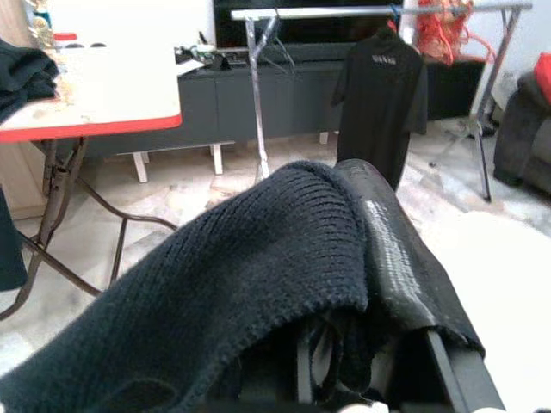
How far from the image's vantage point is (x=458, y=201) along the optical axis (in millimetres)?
1534

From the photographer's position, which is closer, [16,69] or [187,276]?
[187,276]

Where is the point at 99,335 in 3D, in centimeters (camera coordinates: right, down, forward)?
(-3.1, 2.4, 6.2)

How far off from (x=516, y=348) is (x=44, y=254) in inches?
48.35

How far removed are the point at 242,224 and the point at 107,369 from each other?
3.7 cm

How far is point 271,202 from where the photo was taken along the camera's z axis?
6.0 cm

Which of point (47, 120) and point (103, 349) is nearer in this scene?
point (103, 349)

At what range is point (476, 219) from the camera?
141.9cm

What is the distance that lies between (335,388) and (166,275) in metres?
0.040

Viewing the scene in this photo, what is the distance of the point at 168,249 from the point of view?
61 millimetres

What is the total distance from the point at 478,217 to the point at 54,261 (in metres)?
1.510

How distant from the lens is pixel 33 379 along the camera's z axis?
6.2cm

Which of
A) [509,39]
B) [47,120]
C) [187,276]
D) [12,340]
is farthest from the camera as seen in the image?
[509,39]

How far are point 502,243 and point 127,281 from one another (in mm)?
1521

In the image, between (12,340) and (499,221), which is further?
(499,221)

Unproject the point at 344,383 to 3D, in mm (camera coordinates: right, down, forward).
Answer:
(14, 36, 68)

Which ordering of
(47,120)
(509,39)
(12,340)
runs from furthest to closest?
(509,39) > (12,340) > (47,120)

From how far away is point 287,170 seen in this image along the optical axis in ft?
0.215

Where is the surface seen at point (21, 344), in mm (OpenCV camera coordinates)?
(-667, 374, 913)

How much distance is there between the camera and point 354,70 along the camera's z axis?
130.8 centimetres

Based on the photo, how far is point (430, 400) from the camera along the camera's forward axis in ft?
0.204

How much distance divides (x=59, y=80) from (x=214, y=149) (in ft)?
3.170

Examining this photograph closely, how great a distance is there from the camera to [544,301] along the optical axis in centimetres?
106.0
